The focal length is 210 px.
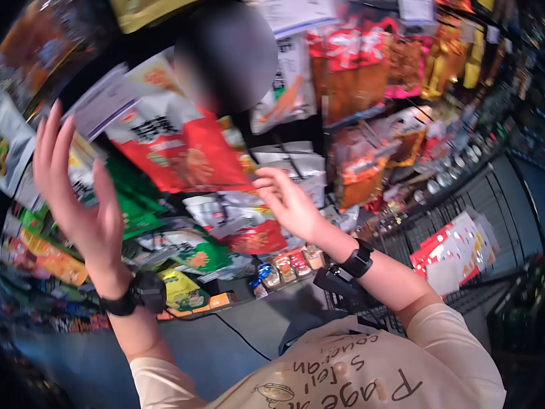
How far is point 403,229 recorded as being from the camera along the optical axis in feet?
3.528

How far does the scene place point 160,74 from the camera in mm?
148

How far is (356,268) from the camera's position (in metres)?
0.268

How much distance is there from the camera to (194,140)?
0.776ft

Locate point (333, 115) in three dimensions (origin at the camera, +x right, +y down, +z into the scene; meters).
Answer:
(0.119, -0.173, 0.371)

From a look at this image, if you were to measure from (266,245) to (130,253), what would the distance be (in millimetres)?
432

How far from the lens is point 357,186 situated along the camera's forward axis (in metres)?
0.552

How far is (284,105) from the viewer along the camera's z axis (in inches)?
14.32

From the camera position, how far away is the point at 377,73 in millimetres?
314

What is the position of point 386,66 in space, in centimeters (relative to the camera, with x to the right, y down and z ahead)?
(22.7, -27.5, 30.6)

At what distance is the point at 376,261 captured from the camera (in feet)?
0.865

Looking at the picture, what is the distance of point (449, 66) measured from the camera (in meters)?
0.300

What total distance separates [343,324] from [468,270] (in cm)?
54.5

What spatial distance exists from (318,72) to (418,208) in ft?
3.663

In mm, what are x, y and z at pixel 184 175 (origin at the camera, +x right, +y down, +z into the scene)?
(-146, -47, 322)

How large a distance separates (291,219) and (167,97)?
8.50 inches

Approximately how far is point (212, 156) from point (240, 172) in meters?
0.055
